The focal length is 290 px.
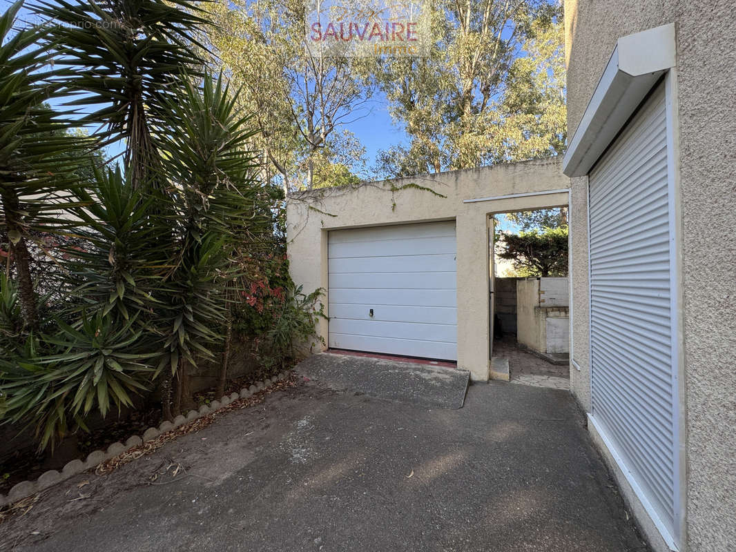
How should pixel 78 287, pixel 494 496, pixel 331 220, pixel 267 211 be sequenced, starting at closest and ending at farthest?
pixel 494 496 < pixel 78 287 < pixel 267 211 < pixel 331 220

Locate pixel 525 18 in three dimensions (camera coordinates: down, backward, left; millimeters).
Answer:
(-8947, -10141, -5488)

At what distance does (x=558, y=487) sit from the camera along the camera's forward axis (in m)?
2.11

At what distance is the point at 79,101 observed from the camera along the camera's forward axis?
2.61 metres

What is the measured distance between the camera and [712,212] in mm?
1167

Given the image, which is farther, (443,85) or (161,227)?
(443,85)

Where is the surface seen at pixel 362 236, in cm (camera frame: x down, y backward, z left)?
(-70, -513, 9)

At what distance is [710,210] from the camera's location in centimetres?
118

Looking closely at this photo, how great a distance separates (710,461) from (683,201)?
1.10m

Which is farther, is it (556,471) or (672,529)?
(556,471)

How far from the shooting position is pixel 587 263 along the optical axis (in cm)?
301

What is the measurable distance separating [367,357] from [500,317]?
4389 mm

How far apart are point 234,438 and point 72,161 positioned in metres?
2.75

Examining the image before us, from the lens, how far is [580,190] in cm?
324

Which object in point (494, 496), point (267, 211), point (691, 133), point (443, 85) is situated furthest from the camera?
point (443, 85)

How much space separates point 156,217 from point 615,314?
150 inches

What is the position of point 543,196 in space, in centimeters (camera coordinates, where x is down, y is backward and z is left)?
(-105, -384, -231)

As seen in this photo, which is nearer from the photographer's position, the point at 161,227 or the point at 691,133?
the point at 691,133

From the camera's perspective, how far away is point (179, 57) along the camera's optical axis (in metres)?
3.05

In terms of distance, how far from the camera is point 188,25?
309cm

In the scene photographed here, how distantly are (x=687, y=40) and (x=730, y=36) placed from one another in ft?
0.95

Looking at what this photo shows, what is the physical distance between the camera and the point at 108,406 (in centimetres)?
210

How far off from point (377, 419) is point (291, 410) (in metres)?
1.05
